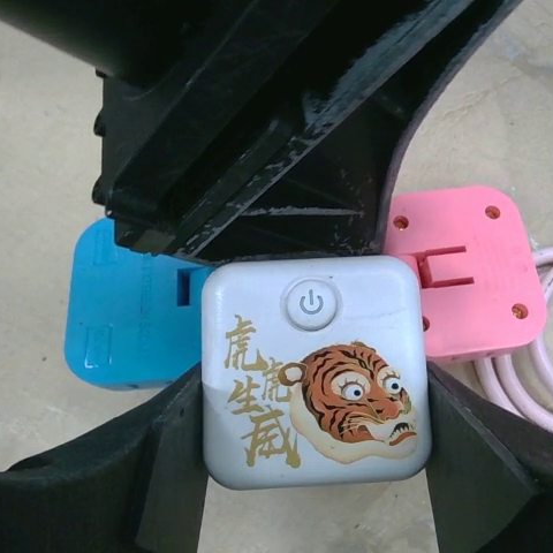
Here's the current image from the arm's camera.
Out of the glossy tiger-printed white charger cube at pixel (313, 365) and the blue plug at pixel (134, 296), which one is the farther away?
[A] the glossy tiger-printed white charger cube
[B] the blue plug

B

is the glossy tiger-printed white charger cube at pixel (313, 365) over 10 cm wide
[A] No
[B] Yes

A

